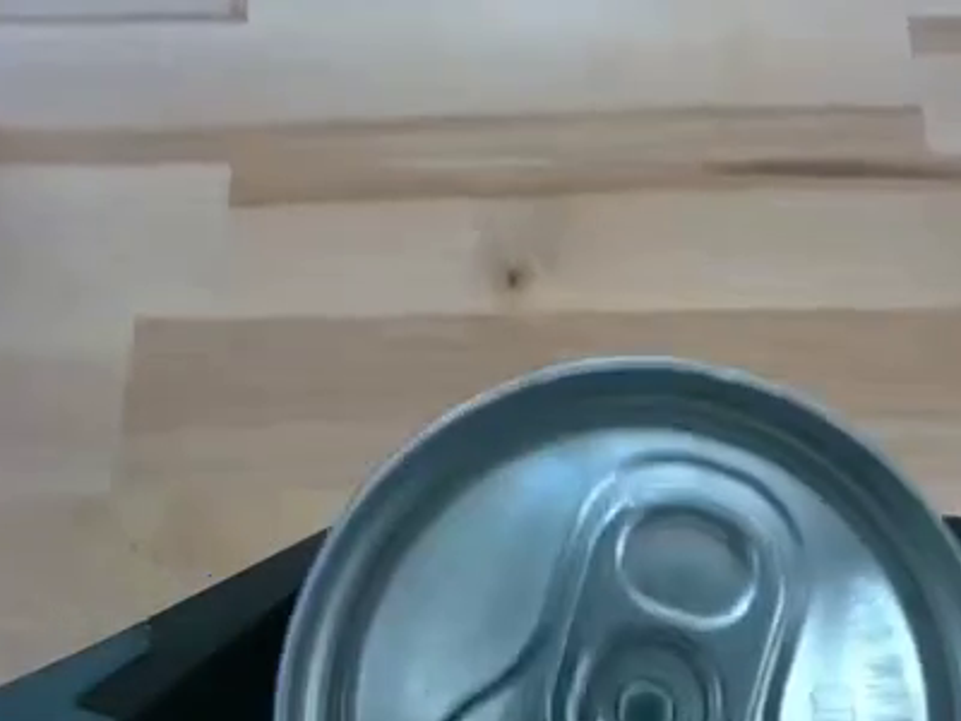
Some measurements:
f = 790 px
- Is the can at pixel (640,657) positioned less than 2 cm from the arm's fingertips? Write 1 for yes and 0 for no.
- 0
